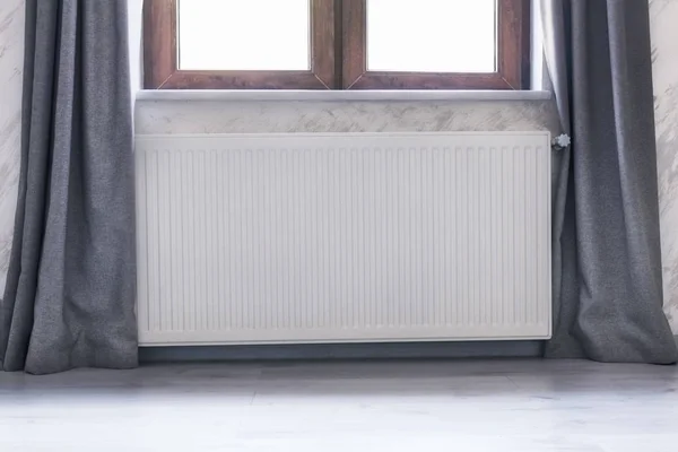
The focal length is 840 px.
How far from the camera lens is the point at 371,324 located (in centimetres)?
239

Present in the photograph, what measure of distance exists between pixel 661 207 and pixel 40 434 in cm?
183

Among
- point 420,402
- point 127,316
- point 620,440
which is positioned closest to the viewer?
point 620,440

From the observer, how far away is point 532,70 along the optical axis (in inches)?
102

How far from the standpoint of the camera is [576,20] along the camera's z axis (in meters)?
2.38

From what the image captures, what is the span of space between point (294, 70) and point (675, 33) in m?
1.15

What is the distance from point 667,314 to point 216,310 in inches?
52.9

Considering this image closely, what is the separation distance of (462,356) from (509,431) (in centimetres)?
81

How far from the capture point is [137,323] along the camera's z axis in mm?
2344

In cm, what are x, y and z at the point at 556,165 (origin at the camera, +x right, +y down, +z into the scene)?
(65, -18, 249)

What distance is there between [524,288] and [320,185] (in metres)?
0.66

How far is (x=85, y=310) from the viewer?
2328 millimetres

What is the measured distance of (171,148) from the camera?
2328mm

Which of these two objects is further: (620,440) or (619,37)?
(619,37)

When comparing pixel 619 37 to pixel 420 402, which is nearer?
pixel 420 402

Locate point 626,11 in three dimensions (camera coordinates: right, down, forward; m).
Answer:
(0.82, -0.61, 2.39)

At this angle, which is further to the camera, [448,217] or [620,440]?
[448,217]

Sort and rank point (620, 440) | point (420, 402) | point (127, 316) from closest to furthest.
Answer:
point (620, 440) < point (420, 402) < point (127, 316)

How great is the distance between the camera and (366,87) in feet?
8.45

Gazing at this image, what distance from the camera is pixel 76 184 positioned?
2326 millimetres

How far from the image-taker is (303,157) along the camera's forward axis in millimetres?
2350

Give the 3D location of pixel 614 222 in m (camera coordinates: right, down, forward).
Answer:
(0.79, -0.01, 2.41)

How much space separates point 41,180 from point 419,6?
125 centimetres
